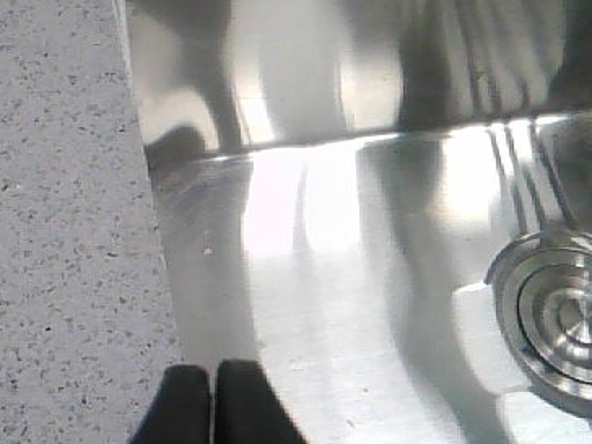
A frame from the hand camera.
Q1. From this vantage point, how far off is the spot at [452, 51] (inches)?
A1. Depth: 21.2 in.

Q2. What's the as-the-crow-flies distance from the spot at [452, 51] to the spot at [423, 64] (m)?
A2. Looks like 0.020 m.

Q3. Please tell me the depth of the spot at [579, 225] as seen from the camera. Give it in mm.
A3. It's roughly 600 mm from the lens.

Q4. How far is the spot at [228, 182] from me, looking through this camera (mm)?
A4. Close to 559 mm.

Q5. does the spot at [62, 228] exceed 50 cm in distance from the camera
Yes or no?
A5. no

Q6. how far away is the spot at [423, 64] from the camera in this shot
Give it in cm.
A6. Maybe 54.1 cm.

